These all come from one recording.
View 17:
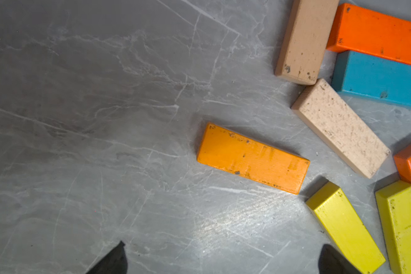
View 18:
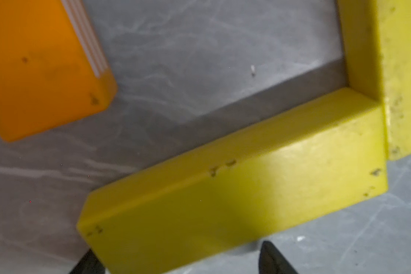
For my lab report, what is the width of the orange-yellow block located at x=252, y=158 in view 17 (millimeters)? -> approx. 27 millimeters
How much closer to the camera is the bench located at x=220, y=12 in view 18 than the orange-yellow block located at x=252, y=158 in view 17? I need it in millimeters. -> 91 millimeters
